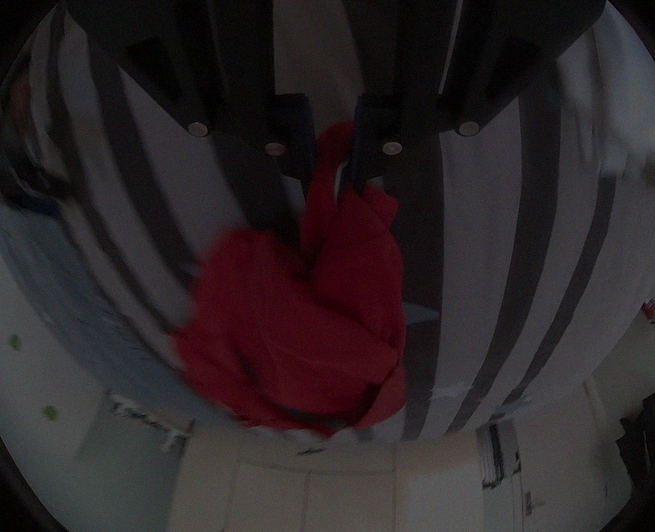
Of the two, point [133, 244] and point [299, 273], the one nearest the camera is point [299, 273].
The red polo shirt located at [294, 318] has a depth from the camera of twelve centimetres.
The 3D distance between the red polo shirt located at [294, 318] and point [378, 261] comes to five centimetres.
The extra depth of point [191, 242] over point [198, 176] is four centimetres.
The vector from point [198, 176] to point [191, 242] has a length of six centimetres.
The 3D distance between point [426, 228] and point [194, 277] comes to twenty-one centimetres.
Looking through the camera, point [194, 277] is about twenty-two centimetres away.
